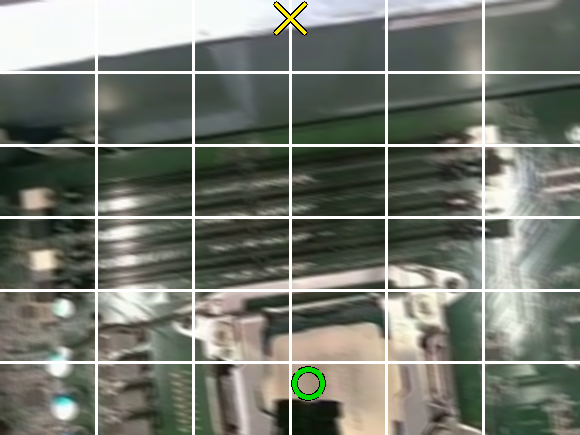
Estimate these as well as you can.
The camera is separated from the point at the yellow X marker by 6.0cm.
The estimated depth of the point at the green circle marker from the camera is 20.3cm.
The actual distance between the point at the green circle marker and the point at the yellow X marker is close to 16.2cm.
